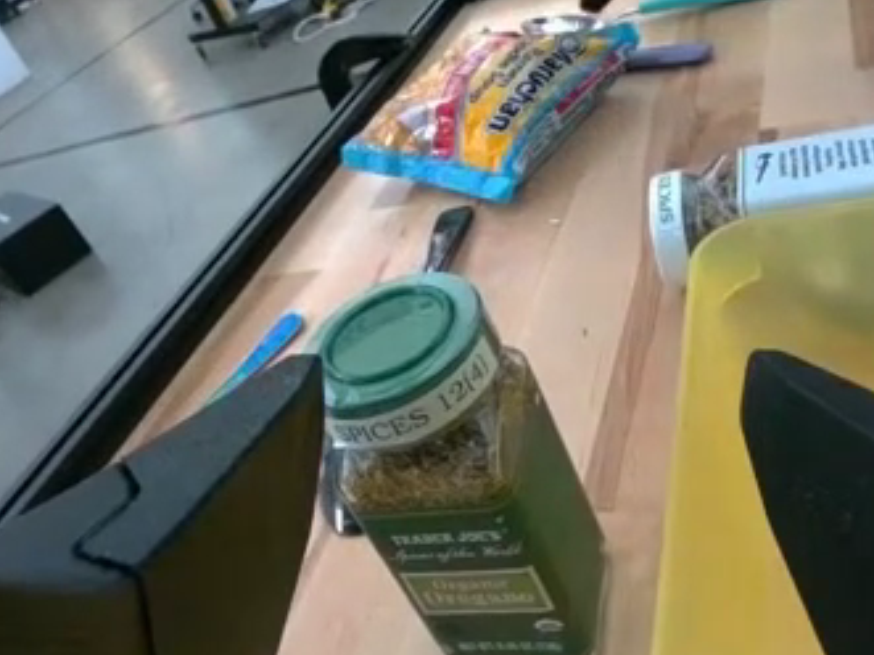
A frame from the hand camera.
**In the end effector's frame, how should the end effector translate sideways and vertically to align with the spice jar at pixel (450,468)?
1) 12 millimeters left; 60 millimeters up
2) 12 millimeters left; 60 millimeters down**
2)

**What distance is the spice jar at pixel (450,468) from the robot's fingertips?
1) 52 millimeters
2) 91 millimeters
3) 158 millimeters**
2)

